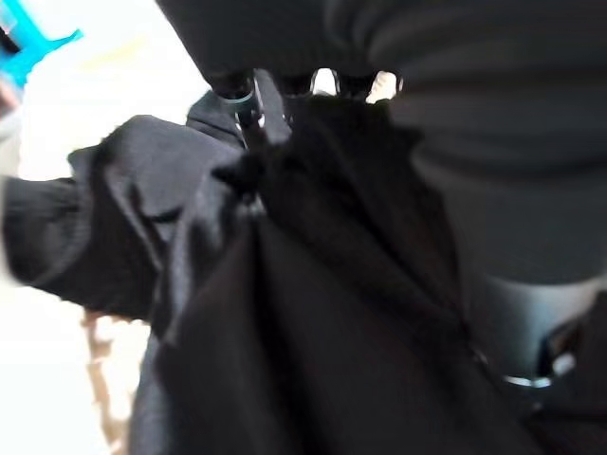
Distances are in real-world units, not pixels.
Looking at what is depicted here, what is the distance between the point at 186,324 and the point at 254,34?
0.286 ft

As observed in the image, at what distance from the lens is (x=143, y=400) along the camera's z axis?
9.3 centimetres

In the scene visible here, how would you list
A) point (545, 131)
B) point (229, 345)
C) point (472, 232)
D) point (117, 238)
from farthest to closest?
point (117, 238)
point (229, 345)
point (472, 232)
point (545, 131)

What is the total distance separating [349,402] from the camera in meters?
0.084

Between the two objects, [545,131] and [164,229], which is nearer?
[545,131]

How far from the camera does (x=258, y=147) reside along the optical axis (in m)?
0.146

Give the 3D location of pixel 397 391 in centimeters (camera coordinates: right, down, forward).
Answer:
(2.5, 4.3, 8.6)

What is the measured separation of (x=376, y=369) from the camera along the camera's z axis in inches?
3.50

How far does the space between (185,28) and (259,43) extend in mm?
18

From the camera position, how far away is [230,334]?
94 mm

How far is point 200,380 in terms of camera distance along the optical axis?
91 millimetres

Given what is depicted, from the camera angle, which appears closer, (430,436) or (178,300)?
(430,436)

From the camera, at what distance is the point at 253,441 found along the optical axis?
0.260ft

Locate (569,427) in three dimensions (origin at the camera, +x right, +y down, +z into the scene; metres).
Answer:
(0.083, 0.059, 0.095)

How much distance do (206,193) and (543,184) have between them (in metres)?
0.128

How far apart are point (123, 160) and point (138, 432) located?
14.1 cm

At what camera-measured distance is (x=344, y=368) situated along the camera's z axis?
8.9 cm
